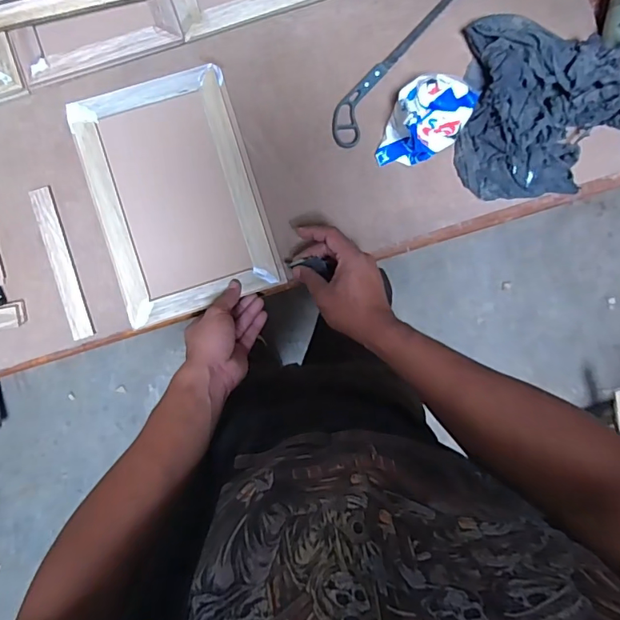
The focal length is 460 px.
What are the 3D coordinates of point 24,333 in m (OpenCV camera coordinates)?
(-0.369, 0.029, 0.564)

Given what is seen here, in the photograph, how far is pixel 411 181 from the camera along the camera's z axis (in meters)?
0.616

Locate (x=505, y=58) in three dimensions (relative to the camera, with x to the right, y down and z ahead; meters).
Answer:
(0.240, -0.315, 0.571)

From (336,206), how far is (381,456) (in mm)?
342

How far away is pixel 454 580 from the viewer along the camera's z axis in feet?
0.937

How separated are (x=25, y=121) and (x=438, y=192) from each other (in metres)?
0.549

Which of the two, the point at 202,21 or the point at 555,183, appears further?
the point at 555,183

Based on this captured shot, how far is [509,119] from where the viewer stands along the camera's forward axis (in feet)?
1.923

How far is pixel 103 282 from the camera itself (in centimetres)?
58.2

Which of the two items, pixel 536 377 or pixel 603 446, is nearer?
pixel 603 446

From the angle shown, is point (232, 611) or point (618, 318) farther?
point (618, 318)

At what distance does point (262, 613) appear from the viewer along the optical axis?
0.851ft

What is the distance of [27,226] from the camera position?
1.780ft

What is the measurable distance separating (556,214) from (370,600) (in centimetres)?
143.4

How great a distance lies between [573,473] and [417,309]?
1.064 metres

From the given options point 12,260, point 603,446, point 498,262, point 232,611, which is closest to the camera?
point 232,611

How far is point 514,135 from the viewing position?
59.2 centimetres

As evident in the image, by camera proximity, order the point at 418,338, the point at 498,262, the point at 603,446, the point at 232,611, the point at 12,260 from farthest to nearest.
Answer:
1. the point at 498,262
2. the point at 12,260
3. the point at 418,338
4. the point at 603,446
5. the point at 232,611

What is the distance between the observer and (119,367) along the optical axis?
4.358ft

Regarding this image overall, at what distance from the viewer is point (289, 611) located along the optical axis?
0.833 feet

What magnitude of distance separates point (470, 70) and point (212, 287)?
449 millimetres

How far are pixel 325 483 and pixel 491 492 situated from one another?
0.412 ft

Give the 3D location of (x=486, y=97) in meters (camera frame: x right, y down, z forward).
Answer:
(0.224, -0.276, 0.592)
